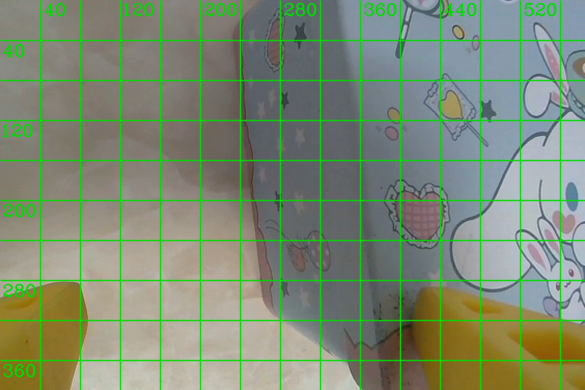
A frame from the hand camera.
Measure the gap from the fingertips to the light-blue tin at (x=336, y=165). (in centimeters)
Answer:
3.9 centimetres
